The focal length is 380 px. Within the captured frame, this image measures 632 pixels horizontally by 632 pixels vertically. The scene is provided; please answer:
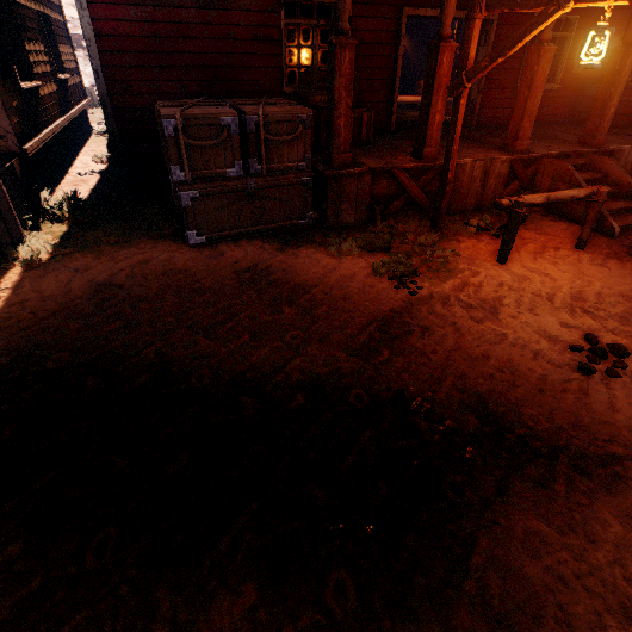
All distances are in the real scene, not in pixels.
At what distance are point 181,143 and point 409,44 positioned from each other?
1789 centimetres

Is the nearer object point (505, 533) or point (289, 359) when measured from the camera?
point (505, 533)

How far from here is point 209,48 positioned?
6621 mm

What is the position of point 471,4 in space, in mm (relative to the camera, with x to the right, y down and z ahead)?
(1901, -3816, 4451)

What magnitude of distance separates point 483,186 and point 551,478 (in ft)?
18.4

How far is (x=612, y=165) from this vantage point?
6890 millimetres

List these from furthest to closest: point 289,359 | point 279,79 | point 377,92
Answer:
point 377,92 > point 279,79 > point 289,359

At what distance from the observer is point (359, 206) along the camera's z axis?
6.24 m

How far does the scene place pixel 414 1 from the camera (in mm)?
7362

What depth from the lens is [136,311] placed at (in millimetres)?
4284

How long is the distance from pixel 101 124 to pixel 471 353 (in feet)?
57.9

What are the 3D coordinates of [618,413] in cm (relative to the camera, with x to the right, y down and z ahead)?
(247, 78, 315)

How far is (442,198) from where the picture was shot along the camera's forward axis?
5.76 meters

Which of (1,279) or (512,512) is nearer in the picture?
(512,512)

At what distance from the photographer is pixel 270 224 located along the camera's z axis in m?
6.04

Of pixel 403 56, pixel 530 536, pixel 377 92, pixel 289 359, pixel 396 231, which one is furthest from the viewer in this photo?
pixel 403 56

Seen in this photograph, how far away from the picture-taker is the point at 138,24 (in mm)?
6122

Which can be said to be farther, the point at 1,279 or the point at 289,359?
the point at 1,279

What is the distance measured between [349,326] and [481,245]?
9.97 feet

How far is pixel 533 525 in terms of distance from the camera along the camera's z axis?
240 centimetres

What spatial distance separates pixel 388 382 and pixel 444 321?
1.21 m

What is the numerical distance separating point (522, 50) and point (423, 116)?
17.2 ft

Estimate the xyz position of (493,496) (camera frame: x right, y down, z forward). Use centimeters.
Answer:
(116, 117, 256)
